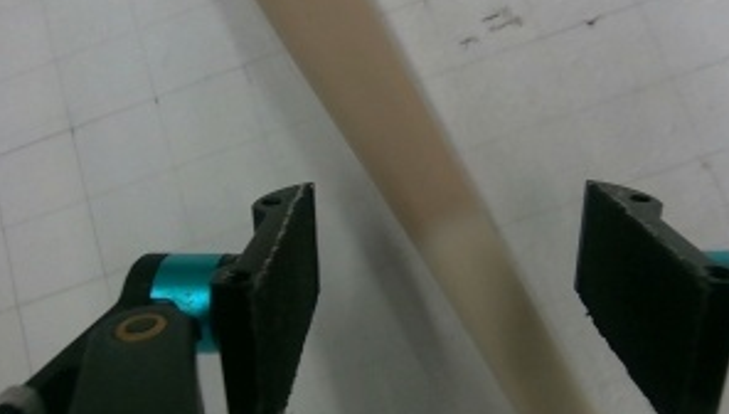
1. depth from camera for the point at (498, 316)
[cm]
11.7
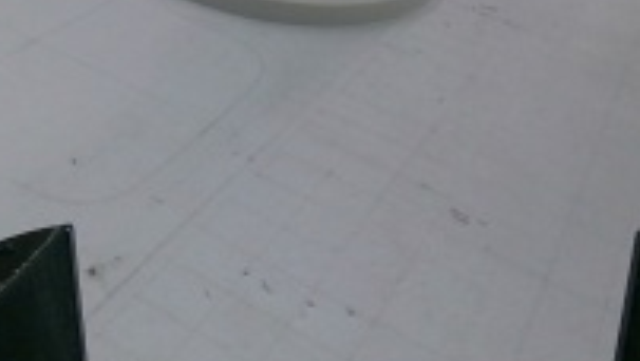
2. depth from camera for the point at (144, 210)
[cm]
25.4
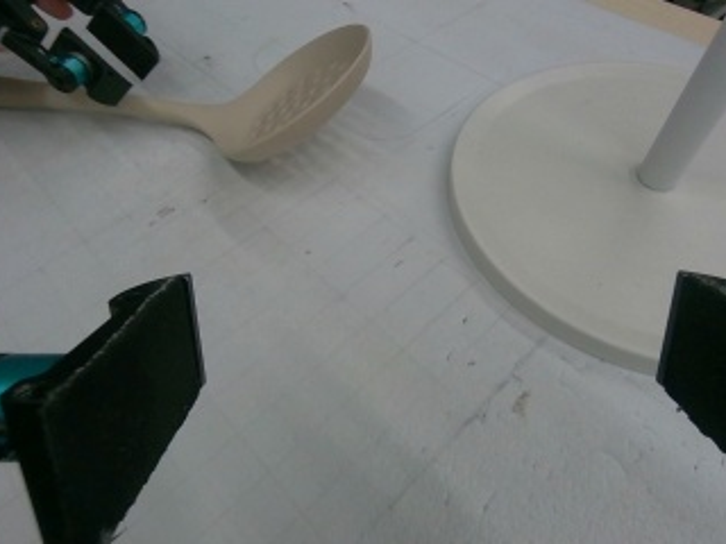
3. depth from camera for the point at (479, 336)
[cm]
21.1
